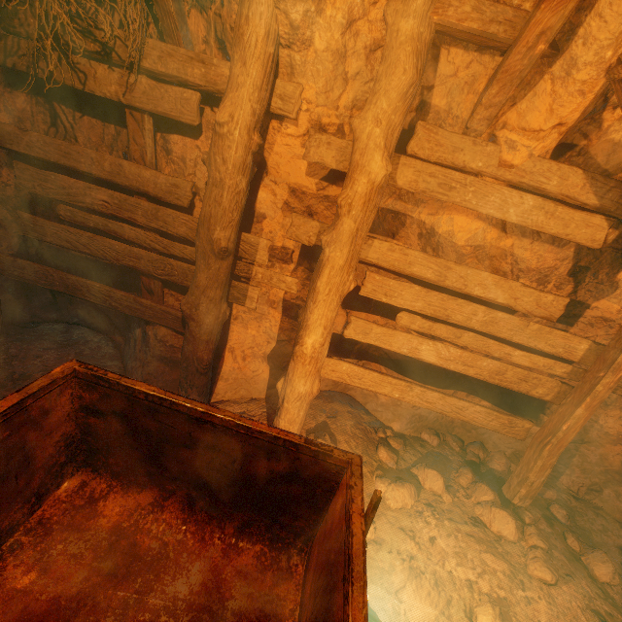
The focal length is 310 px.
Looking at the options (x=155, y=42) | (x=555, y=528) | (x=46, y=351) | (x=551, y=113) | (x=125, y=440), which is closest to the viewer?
(x=125, y=440)

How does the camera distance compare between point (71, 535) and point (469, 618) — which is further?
point (469, 618)

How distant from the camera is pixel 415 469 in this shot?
359 centimetres

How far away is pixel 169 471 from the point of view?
164 centimetres

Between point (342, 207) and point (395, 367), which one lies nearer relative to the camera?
point (342, 207)

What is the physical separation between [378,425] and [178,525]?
10.0ft

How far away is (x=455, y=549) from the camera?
280cm

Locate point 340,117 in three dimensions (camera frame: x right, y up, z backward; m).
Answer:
(0.26, 1.68, -2.69)

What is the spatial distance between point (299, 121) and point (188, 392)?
288 centimetres

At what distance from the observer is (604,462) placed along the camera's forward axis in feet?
12.2

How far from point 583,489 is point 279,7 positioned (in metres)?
5.82

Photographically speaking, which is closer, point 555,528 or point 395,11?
point 395,11

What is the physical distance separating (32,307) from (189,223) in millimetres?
2798

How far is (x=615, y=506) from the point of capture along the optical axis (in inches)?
144

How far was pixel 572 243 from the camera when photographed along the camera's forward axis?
2.93 meters

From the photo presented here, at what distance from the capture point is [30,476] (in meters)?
1.42

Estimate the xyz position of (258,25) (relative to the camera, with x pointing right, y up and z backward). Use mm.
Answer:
(-374, 2014, -2195)

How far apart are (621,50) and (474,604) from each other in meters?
4.00

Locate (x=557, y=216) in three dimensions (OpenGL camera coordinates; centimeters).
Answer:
(207, 80, -262)

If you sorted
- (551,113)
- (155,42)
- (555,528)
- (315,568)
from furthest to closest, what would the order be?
(555,528), (155,42), (551,113), (315,568)

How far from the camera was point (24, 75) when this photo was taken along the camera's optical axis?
313 cm

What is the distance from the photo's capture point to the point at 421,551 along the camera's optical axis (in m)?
2.75

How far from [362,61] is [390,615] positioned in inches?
169
